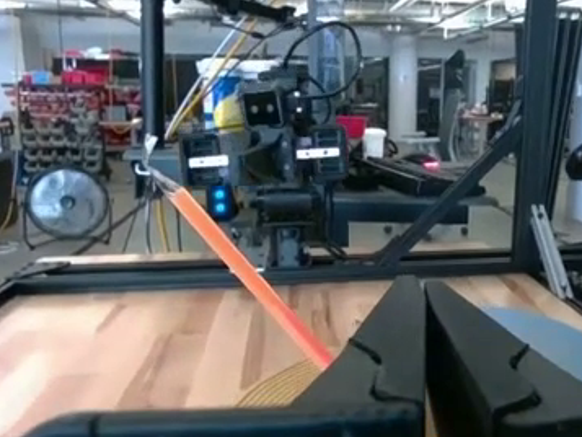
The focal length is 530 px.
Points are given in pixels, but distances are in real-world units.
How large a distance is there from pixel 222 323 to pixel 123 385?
4.11 inches

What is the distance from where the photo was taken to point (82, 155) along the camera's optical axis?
141.63 inches

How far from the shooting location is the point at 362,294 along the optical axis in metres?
0.526

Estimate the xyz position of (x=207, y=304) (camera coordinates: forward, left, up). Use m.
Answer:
(0.531, 0.077, -0.082)

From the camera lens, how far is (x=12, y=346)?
0.479m

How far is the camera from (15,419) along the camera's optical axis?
389 mm

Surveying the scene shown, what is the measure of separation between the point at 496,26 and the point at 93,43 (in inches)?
109.98

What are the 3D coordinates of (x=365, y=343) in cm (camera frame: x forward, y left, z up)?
(7.5, -1.1, -1.8)

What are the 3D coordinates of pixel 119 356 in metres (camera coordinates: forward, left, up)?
(0.454, 0.135, -0.111)

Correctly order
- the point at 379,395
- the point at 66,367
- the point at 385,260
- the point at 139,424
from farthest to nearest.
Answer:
the point at 385,260
the point at 66,367
the point at 379,395
the point at 139,424

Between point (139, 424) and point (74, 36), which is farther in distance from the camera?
point (74, 36)

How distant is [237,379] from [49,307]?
234mm

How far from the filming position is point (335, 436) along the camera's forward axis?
0.118 feet

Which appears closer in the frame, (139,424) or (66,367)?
(139,424)

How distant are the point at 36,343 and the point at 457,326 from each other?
0.474 metres

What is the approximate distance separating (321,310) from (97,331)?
0.197 meters

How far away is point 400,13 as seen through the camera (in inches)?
142.20

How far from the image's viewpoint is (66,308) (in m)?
0.539

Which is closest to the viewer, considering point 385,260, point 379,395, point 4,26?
point 379,395

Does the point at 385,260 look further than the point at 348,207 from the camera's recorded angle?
No

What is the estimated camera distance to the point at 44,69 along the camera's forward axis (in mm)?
3982

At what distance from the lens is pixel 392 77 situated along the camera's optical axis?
11.182 feet

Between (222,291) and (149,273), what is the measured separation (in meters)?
0.094
